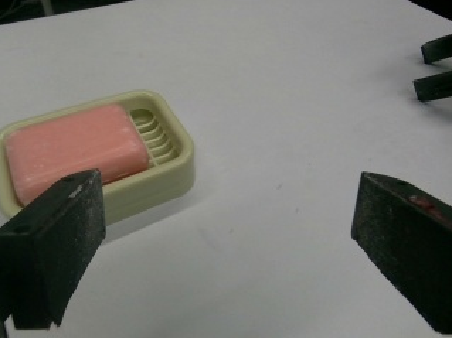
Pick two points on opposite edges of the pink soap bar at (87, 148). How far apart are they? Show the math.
Physical size ≈ 7.6 cm
Endpoints: (10, 169), (139, 135)
Apparent size = sqrt((139 - 10)^2 + (169 - 135)^2) = 133 px
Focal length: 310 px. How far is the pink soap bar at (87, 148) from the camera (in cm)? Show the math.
Distance from the camera = focal length * physical size / apparent size = 310 * 7.6 / 133 = 17.7 cm
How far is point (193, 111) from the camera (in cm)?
27.7
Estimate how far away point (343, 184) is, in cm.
23.7
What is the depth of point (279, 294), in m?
0.182
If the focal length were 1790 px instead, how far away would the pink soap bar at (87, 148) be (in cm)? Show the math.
Distance from the camera = focal length * physical size / apparent size = 1790 * 7.6 / 133 = 102.3 cm
